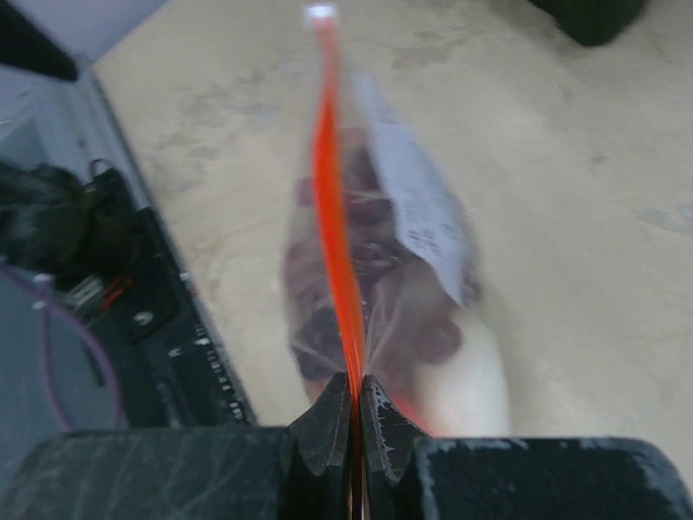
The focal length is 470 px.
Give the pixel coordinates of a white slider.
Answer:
(318,13)

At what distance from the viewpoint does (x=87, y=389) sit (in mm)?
487

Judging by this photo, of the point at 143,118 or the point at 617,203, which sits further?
the point at 143,118

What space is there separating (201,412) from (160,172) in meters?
0.265

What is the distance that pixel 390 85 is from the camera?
0.461 metres

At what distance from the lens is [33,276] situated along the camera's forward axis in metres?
0.548

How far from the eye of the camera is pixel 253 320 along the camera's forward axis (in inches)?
17.72

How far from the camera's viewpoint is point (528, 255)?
0.381 metres

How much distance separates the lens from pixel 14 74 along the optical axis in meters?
0.610

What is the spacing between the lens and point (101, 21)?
1.949 feet

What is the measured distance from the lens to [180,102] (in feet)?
1.791

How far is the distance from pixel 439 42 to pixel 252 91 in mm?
203

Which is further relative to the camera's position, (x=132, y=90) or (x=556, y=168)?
(x=132, y=90)

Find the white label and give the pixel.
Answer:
(421, 211)

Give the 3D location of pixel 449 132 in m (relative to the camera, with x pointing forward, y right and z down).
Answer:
(0.429, 0.095, -0.116)

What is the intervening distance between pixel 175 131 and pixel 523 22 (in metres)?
0.380

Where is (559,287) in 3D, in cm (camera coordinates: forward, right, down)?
(36.8, 17.0, 2.2)

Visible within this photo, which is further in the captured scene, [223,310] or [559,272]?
[223,310]

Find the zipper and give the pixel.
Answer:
(335, 217)

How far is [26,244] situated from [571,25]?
0.485 metres
